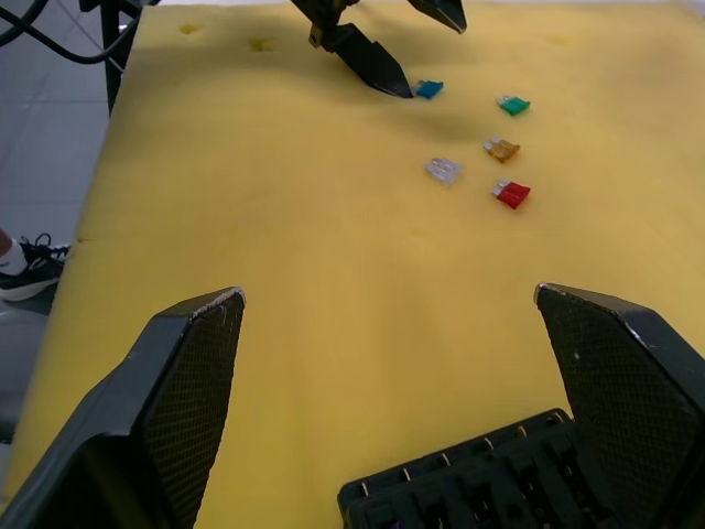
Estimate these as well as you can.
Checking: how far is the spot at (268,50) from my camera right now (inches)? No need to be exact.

13 in

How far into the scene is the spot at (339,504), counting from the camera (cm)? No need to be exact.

15 cm

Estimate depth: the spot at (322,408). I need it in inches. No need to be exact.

7 in

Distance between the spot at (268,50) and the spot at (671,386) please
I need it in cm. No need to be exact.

35 cm

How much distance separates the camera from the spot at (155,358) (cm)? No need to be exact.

7 cm

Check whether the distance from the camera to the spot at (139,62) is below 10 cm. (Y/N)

N

